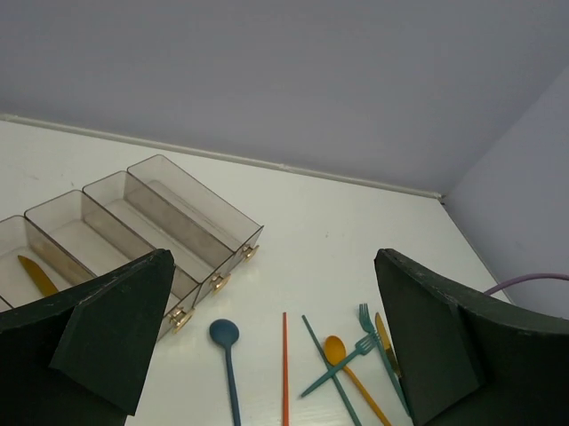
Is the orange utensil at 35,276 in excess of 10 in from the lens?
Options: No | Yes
Yes
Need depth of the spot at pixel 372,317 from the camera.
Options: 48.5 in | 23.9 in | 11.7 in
23.9 in
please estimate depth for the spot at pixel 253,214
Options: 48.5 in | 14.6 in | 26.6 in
26.6 in
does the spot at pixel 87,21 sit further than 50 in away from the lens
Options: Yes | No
No
